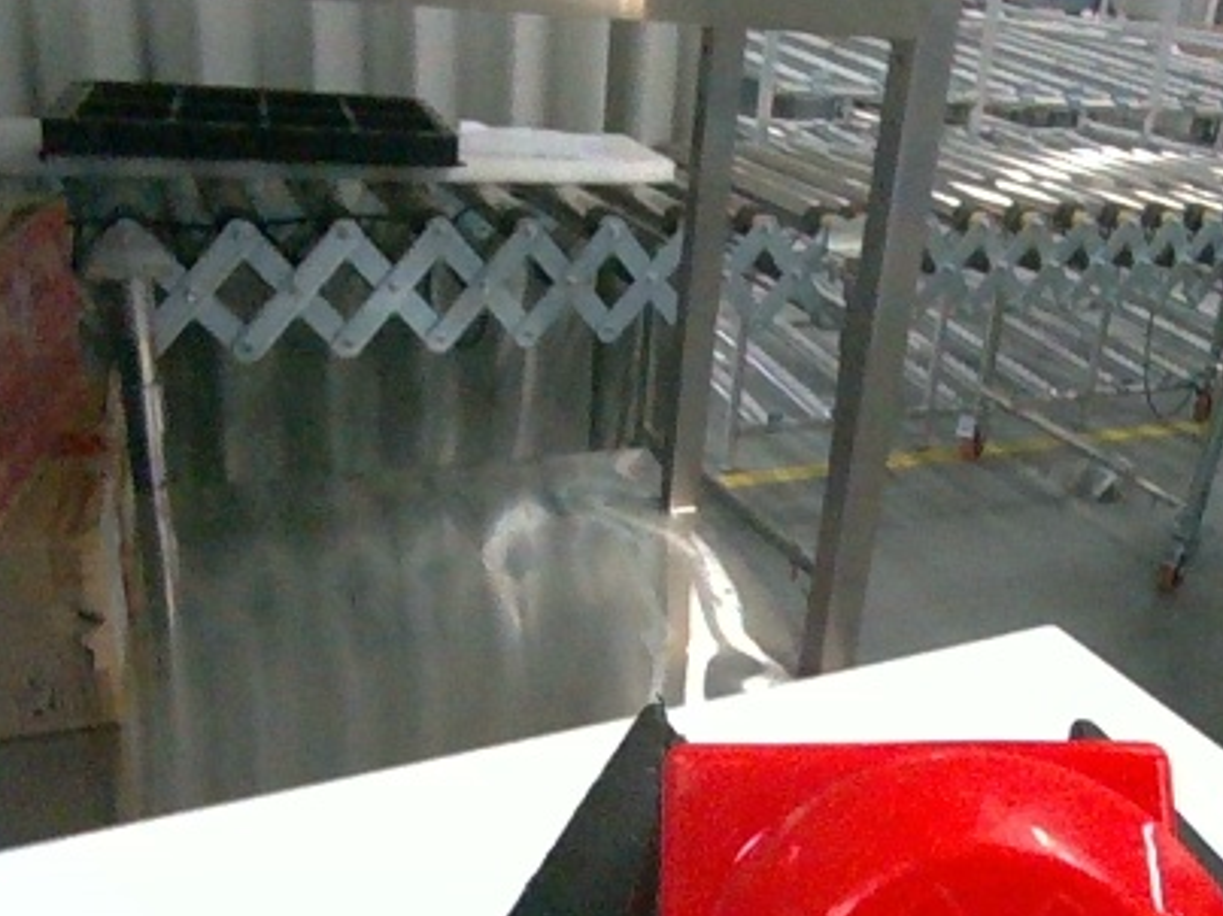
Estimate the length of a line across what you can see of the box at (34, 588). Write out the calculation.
True size ≈ 19.9 cm
Edges: (21, 496), (54, 730)
Size in pixels = √((54 - 21)² + (730 - 496)²) = 236 px
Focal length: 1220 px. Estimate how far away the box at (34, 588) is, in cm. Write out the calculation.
Depth = focal length × true size / size in pixels = 1220 × 19.9 / 236 = 102.9 cm
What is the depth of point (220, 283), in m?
1.42
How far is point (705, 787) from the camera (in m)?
0.07
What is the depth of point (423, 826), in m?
0.54
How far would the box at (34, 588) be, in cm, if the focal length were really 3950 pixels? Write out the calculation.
Depth = focal length × true size / size in pixels = 3950 × 19.9 / 236 = 333.1 cm
